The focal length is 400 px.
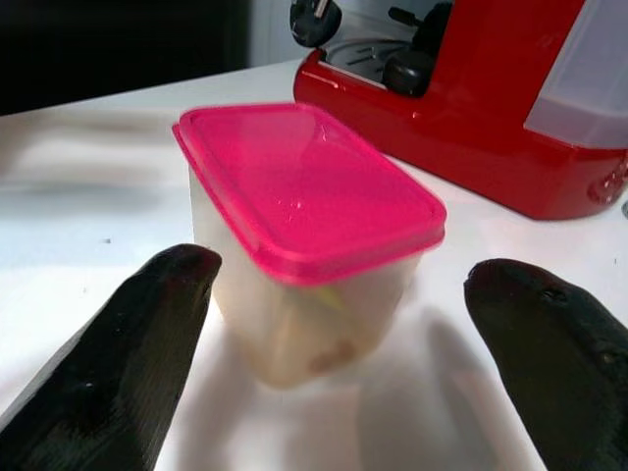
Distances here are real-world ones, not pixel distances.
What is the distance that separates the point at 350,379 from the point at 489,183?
0.184 meters

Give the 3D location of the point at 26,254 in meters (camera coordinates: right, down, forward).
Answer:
(-0.124, 0.011, 0.172)

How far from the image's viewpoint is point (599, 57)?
0.207 m

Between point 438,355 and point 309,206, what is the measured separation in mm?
91

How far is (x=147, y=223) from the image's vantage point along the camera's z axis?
0.201 meters

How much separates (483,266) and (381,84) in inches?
9.61

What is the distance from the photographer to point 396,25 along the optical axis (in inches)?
19.70

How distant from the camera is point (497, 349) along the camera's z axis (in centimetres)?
9.0

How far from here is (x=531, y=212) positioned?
26.2 centimetres

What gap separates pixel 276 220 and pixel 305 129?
0.066 m

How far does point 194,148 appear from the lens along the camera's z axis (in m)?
0.137

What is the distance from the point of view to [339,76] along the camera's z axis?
1.034 feet

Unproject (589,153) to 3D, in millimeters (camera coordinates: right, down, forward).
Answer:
(167, -46, 233)

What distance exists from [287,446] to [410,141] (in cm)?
22.6

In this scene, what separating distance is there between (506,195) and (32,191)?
284mm

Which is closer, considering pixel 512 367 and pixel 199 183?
pixel 512 367

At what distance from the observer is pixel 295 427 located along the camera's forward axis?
131 millimetres

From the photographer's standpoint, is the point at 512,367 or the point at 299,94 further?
the point at 299,94

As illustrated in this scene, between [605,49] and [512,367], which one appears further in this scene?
[605,49]

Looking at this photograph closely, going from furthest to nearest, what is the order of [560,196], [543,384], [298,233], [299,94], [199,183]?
[299,94]
[560,196]
[199,183]
[298,233]
[543,384]

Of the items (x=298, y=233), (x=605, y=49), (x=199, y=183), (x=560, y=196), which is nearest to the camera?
(x=298, y=233)

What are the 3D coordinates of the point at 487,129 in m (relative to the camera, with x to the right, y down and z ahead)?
(0.114, -0.065, 0.253)

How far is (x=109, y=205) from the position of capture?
0.208m
